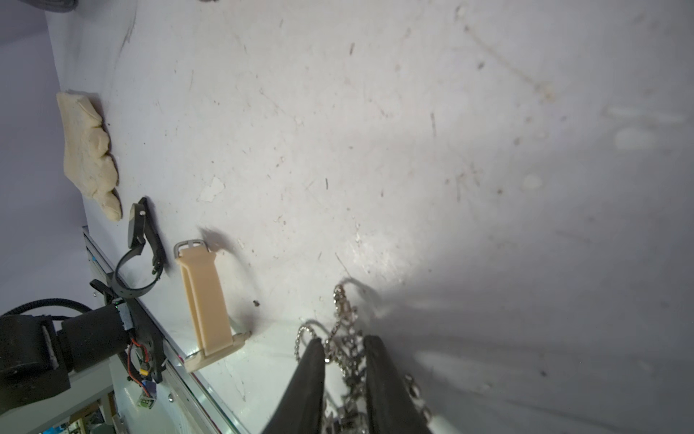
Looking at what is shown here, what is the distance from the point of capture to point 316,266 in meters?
0.112

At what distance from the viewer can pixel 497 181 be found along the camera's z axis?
0.066m

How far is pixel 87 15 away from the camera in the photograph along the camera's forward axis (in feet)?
0.836

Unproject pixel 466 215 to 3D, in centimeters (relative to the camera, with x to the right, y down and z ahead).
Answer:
(3.6, 0.1, 7.2)

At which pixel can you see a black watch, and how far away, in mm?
(136, 228), 216 mm

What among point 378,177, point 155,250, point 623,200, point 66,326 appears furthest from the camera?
point 66,326

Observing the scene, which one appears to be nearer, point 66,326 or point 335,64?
point 335,64

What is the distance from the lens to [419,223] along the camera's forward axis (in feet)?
0.263

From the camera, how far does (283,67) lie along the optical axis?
0.104m

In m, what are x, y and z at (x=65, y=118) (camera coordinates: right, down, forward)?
(-0.436, -0.136, 0.381)

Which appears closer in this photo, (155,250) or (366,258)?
(366,258)

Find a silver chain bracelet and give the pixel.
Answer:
[339, 301]

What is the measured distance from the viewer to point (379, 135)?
0.083 meters

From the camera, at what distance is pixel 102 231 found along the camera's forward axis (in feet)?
1.289

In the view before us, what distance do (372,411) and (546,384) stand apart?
49 mm

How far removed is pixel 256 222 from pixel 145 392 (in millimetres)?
311

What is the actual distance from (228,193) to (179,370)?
24.4 cm

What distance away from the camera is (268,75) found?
0.110 metres

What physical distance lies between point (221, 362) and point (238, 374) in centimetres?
2.4
